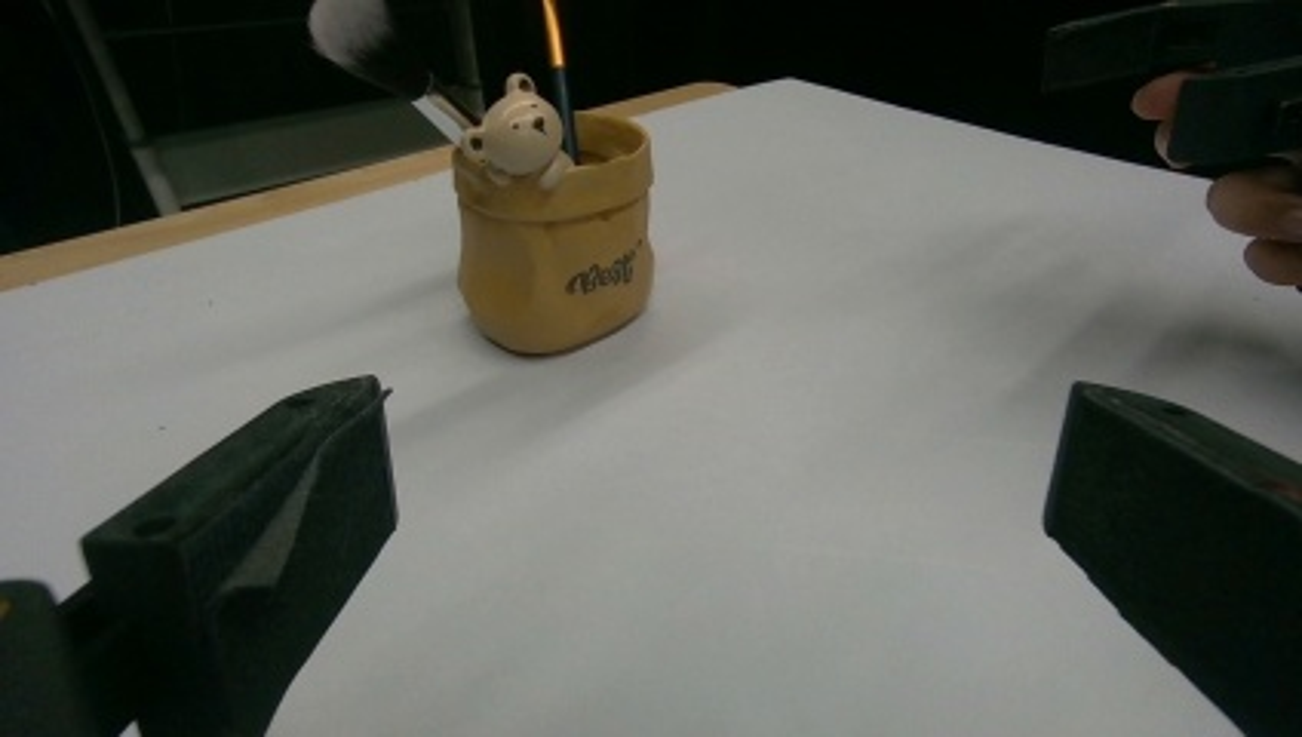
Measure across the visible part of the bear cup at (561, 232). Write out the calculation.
Actual size ≈ 7.3 cm
Edges: (462, 237), (646, 228)
Apparent size = √((646 - 462)² + (237 - 228)²) = 184 px
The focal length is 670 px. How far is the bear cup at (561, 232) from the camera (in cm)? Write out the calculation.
Depth = focal length × actual size / apparent size = 670 × 7.3 / 184 = 26.6 cm
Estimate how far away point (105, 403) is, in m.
0.251
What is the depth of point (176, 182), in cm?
141.6
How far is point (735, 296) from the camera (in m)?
0.322
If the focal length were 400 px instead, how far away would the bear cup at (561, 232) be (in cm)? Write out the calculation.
Depth = focal length × actual size / apparent size = 400 × 7.3 / 184 = 15.9 cm
